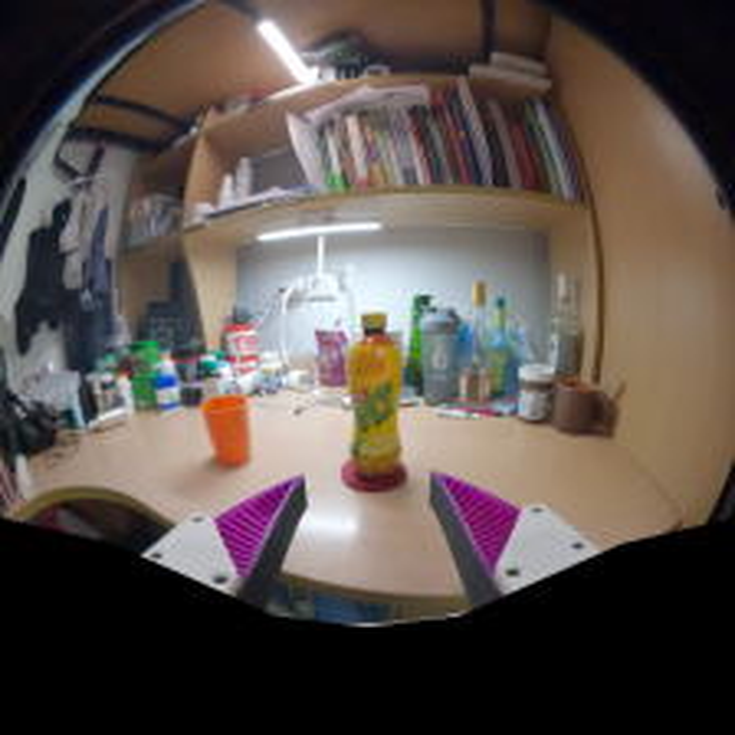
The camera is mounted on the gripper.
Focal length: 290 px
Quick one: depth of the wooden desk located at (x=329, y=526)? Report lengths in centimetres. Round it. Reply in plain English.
That's 27 cm.

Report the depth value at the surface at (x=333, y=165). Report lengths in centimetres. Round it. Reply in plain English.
Around 53 cm.

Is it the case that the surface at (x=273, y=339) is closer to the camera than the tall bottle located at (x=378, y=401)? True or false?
false

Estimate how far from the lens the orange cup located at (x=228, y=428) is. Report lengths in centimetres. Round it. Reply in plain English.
Its depth is about 37 cm.

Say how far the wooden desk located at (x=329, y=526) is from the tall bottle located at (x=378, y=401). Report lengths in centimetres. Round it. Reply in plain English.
Around 15 cm.

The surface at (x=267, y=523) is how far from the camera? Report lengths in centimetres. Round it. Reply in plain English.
I'd say 10 cm.

